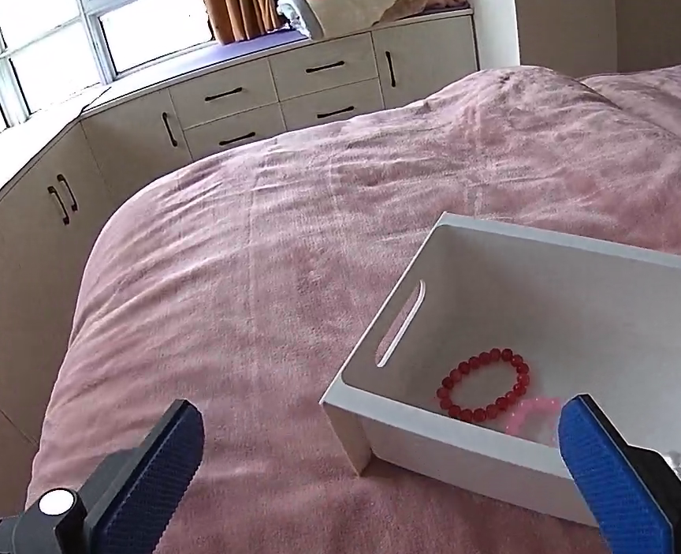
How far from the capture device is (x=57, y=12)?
5.687ft

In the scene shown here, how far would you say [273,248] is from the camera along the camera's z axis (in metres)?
0.544

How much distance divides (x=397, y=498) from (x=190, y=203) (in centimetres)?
50.8

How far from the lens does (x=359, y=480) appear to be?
0.323 meters

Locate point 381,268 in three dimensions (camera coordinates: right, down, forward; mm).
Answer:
(40, -8, 477)

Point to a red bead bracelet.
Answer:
(483, 385)

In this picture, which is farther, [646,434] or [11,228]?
[11,228]

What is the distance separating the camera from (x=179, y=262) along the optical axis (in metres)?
0.566

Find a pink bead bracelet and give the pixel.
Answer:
(530, 413)

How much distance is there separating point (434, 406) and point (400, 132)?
46.8 centimetres

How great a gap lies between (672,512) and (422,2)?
5.687ft

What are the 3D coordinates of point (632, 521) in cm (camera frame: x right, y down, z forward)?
(5.3, 4.6, 6.9)

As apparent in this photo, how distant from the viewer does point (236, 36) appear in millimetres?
1821

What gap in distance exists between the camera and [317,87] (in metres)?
1.574

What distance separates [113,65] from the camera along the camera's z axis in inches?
76.20

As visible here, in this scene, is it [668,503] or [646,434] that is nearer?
[668,503]

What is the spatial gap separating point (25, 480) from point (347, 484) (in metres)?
0.872

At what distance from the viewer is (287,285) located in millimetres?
493

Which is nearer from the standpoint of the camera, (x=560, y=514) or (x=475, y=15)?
(x=560, y=514)
